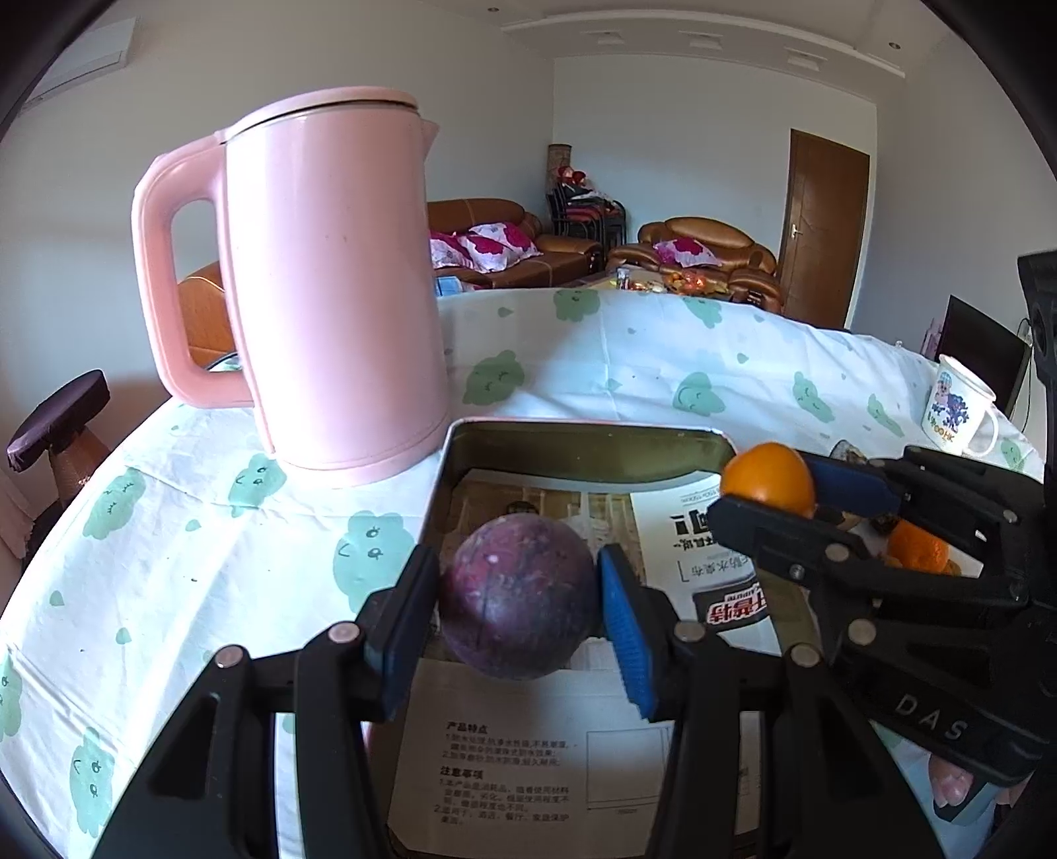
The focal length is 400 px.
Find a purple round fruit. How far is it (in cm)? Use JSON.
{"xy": [519, 600], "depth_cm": 9.6}
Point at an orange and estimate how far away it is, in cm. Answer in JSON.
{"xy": [772, 475], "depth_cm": 11.1}
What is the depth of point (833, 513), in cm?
11.7
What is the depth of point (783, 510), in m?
0.100
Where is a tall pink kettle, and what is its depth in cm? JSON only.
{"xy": [314, 186], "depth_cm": 14.5}
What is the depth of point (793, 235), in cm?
291.9
